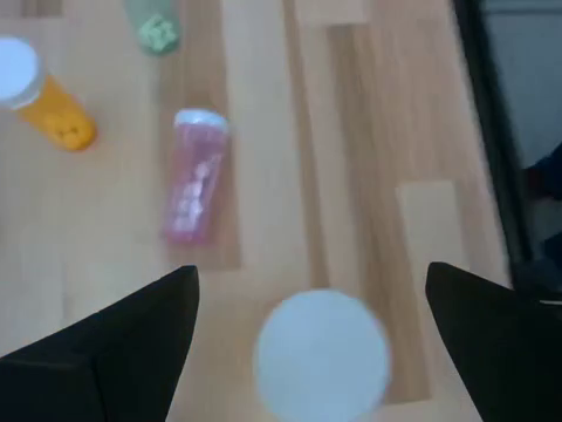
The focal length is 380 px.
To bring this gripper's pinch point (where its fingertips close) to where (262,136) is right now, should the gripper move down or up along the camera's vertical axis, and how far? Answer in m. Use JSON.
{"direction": "up", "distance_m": 0.061}

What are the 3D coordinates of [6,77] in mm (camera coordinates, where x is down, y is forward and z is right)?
(-50, 140, -103)

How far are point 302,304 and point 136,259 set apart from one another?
0.10 m

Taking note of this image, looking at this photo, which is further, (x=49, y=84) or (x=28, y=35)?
(x=28, y=35)

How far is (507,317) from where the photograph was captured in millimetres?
73

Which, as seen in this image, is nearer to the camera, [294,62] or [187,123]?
[187,123]

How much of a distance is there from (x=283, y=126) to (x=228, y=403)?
14.6 cm

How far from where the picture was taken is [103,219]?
193 mm

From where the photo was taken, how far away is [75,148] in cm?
19.5

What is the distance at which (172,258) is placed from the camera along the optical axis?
19.2 centimetres

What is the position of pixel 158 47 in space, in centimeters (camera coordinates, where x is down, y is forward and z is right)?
(-9.2, 21.1, -6.9)

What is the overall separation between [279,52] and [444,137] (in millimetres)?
107

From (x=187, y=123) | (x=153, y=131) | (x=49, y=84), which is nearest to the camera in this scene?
(x=49, y=84)

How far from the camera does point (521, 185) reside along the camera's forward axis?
0.695 ft

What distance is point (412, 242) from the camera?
0.670ft

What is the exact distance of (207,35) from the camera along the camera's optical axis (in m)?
0.22

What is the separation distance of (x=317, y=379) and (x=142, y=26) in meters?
0.20

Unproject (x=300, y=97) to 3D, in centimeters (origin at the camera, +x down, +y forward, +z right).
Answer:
(-6.4, 21.6, 1.1)

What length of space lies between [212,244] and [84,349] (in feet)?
0.45

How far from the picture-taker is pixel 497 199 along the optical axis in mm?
213

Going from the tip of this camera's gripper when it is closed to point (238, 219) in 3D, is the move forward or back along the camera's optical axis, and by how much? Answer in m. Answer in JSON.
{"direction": "forward", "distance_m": 0.090}

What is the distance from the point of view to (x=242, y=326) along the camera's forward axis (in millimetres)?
188

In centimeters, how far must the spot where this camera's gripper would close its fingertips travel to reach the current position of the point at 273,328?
2.7

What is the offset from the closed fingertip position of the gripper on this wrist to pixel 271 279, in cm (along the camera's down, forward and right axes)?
(1.5, 8.5, -1.4)

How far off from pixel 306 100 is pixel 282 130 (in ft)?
0.08

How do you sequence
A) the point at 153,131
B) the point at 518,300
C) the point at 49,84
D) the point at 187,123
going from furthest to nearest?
the point at 153,131 > the point at 187,123 > the point at 49,84 > the point at 518,300
